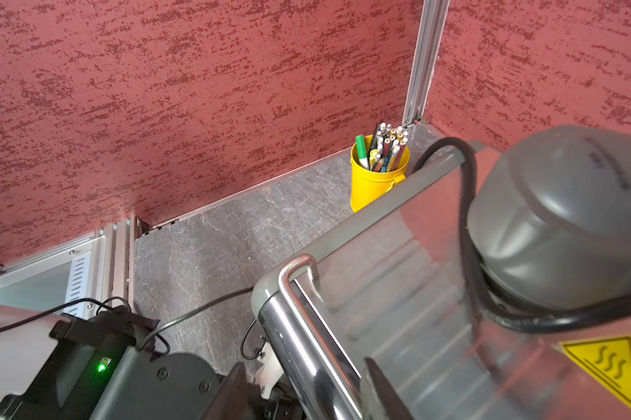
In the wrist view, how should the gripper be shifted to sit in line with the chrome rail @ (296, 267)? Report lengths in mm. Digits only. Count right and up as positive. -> (-2, 7)
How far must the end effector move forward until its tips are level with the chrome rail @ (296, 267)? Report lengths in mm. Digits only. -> 57
